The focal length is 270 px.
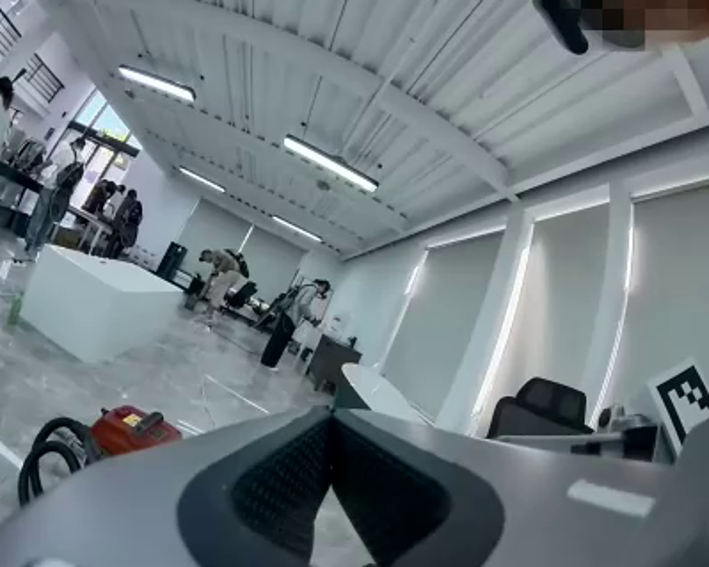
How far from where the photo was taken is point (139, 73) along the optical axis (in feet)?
6.708

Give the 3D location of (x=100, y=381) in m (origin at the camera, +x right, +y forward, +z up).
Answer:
(-1.552, 1.183, -0.624)

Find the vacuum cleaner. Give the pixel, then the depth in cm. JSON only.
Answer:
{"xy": [125, 431], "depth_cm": 55.5}

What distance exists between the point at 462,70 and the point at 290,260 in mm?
4183

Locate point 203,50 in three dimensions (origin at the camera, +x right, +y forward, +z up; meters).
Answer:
(-1.527, 1.984, 2.462)

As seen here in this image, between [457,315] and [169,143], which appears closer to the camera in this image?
[457,315]

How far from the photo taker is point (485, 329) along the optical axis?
2.155 m

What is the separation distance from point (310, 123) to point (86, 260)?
2.650 m

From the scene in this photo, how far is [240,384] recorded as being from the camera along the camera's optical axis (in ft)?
8.095

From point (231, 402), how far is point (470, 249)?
2949 millimetres

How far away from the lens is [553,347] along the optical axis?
5.541 ft

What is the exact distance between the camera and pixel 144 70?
7.451ft

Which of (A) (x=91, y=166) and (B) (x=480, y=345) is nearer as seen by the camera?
(B) (x=480, y=345)

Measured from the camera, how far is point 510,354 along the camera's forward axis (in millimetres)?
1988

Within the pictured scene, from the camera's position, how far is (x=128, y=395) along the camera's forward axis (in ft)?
4.123

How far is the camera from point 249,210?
490.1cm

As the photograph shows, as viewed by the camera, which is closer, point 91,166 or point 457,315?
point 457,315

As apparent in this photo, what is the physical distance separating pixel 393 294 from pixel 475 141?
244.5 centimetres
